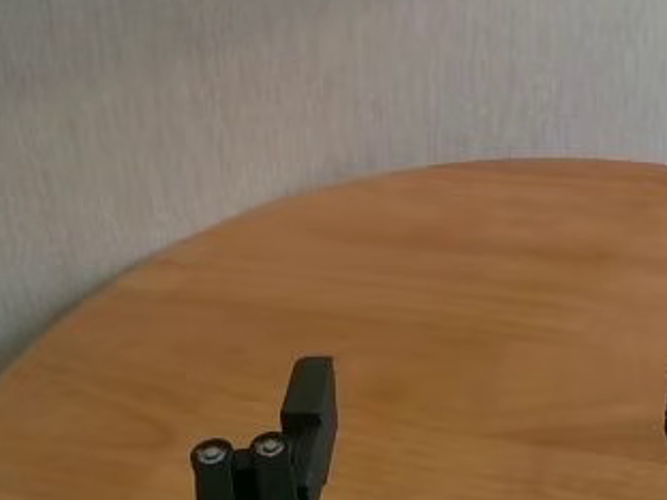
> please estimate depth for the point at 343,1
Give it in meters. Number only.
0.586
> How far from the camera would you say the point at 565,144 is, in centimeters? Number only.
85.1
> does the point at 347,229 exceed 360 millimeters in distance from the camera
yes
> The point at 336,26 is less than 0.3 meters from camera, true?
no
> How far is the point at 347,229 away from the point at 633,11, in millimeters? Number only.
492
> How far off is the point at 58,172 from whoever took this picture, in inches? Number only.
19.5
